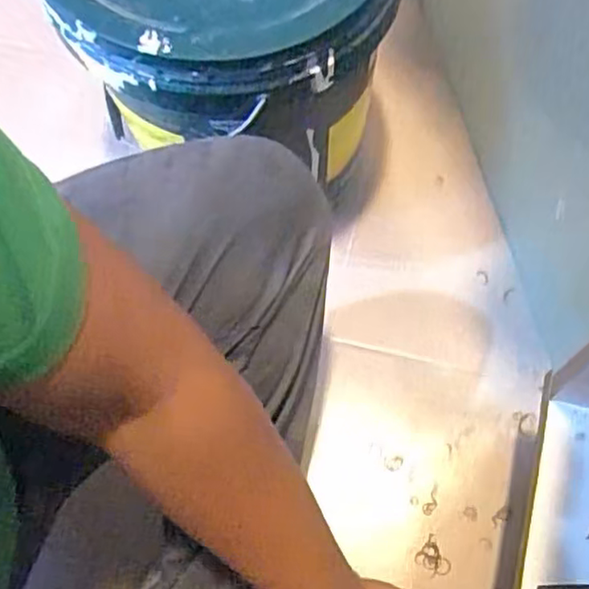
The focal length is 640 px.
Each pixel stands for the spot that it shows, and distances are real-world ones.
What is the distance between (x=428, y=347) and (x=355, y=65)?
332mm

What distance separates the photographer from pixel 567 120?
3.292 feet

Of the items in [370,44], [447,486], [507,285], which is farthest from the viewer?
[507,285]

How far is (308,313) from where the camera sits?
514 millimetres

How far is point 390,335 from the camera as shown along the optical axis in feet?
2.502

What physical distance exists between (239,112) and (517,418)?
1.430ft

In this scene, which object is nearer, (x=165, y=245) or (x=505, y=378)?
(x=165, y=245)

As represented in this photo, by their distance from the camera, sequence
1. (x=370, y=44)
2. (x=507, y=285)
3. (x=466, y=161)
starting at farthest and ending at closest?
(x=466, y=161) > (x=507, y=285) > (x=370, y=44)

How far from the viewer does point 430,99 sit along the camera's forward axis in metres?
0.889

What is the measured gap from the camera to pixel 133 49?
1.735 feet

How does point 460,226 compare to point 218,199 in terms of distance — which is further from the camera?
point 460,226

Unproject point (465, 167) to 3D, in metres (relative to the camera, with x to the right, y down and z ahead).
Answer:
(0.225, -0.162, 0.852)

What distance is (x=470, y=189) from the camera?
841 millimetres

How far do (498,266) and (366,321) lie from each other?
0.180 m

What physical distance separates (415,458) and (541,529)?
0.645ft

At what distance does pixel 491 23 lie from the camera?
95.1 cm

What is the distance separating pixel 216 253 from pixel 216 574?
0.283m

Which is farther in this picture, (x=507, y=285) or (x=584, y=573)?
(x=507, y=285)

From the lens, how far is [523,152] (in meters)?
1.052

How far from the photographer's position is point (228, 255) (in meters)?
0.462

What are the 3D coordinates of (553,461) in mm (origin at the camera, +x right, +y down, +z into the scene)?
(231, 149, 541)

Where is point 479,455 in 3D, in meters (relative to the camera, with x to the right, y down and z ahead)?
(0.210, 0.182, 0.697)

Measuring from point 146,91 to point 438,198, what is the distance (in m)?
0.409
